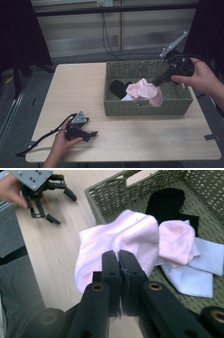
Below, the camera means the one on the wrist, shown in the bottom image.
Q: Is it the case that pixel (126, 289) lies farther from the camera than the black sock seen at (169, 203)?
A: no
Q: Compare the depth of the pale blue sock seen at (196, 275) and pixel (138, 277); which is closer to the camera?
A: pixel (138, 277)
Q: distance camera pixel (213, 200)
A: 35.7 cm
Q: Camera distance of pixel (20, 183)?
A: 34.7 cm
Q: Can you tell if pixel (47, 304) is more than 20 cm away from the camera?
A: yes
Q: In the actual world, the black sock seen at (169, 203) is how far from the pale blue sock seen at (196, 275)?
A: 17.6 cm
